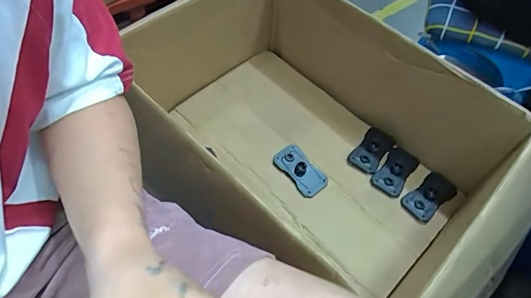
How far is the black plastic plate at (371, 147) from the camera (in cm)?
78.3
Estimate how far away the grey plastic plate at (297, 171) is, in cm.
74.8
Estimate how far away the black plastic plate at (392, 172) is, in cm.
75.8
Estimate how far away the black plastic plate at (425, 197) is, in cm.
72.9
